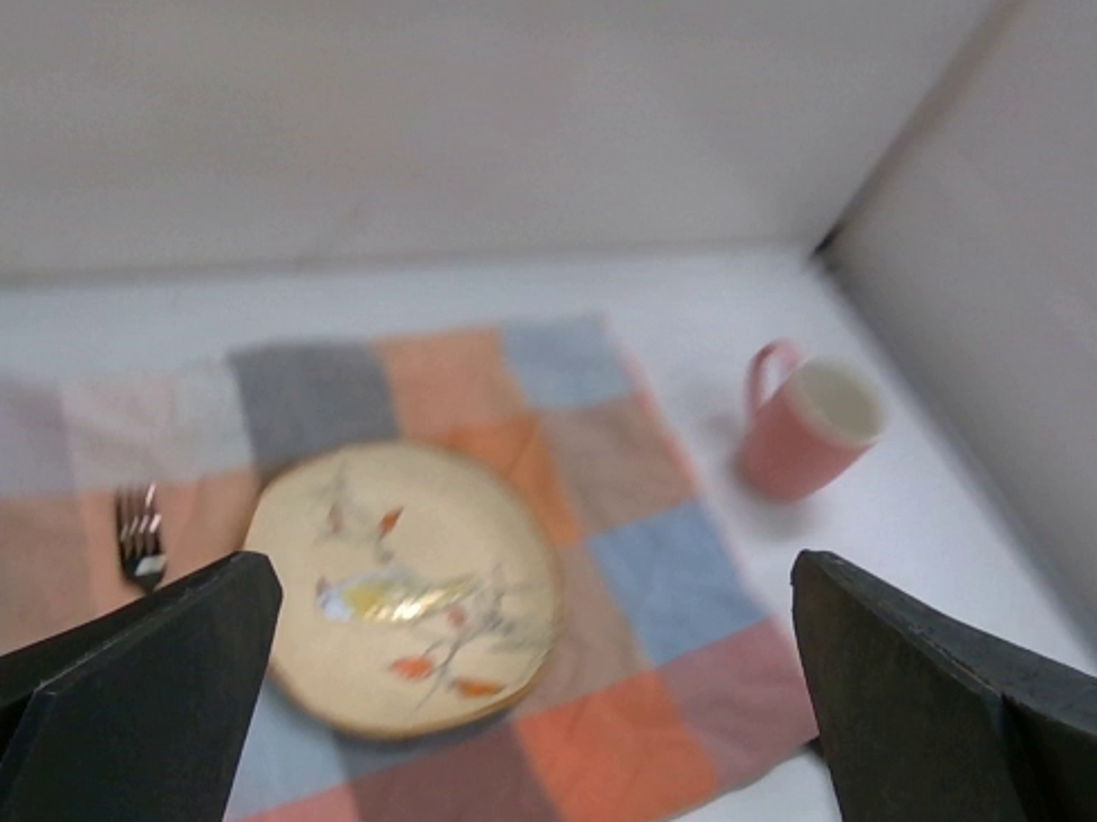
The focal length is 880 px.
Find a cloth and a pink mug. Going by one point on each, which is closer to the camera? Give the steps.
Cloth: pixel (668, 702), depth ≈ 56.0 cm
Pink mug: pixel (811, 428), depth ≈ 62.8 cm
Depths: 56.0 < 62.8
Closer to the camera: cloth
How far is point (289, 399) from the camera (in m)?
0.562
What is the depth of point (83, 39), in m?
0.471
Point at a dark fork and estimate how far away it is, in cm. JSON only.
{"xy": [139, 522], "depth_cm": 50.2}
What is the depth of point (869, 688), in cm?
11.5
